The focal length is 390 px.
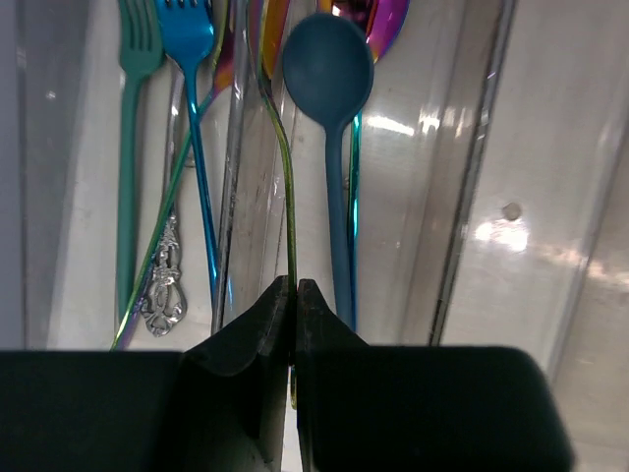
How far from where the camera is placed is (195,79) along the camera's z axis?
17.5cm

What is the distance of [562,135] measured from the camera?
0.17 meters

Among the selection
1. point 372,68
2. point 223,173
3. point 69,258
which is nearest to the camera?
point 372,68

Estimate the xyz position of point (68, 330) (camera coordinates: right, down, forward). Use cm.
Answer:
(-13.9, 5.1, 21.9)

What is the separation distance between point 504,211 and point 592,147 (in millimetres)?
46

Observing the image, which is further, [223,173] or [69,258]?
[69,258]

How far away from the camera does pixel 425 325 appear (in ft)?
0.64

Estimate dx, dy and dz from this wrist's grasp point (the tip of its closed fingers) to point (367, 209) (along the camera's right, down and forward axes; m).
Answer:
(0.033, -0.033, 0.038)

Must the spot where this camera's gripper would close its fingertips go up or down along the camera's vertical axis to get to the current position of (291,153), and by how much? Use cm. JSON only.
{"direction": "up", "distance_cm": 5.9}

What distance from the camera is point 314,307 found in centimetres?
10.9

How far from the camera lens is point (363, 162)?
183 mm

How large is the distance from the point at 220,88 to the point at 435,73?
0.10 m

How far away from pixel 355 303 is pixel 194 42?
14.2 cm

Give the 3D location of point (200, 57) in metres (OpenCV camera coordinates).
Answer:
(-0.050, -0.083, 0.171)

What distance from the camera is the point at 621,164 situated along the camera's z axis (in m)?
0.17

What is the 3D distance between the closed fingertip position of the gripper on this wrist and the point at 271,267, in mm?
49

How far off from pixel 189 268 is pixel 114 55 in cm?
10.9

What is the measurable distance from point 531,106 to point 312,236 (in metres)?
0.12

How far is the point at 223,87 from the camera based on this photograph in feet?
0.58

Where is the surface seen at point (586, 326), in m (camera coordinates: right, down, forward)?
(0.136, 0.042, 0.187)

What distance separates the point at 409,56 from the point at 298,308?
130 millimetres

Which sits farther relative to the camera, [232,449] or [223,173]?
[223,173]

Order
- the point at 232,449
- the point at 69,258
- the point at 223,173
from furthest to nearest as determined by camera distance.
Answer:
the point at 69,258, the point at 223,173, the point at 232,449

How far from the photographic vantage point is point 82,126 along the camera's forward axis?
0.19 m

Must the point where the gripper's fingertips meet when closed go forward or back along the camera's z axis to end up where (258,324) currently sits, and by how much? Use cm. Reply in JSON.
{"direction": "back", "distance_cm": 5.3}

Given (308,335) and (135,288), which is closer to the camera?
(308,335)

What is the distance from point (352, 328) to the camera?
0.09 m
